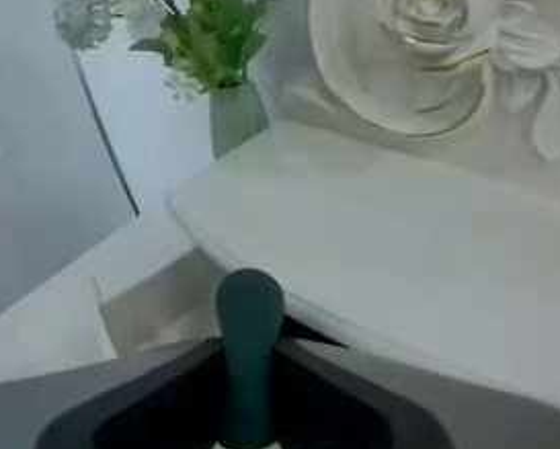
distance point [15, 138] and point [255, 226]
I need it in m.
about 0.686 meters
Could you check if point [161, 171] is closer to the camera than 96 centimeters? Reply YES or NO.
YES
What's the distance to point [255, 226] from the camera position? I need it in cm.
about 16.9 centimeters
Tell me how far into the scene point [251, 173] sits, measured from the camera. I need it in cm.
about 20.6 centimeters
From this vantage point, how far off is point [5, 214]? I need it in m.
about 0.564 meters
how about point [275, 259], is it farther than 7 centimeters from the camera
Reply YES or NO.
YES
